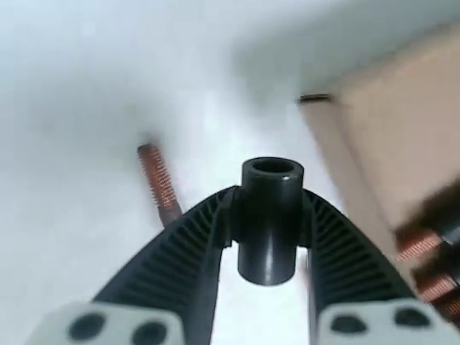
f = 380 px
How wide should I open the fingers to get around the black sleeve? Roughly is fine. around 1 inch
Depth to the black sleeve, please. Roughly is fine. around 5 inches
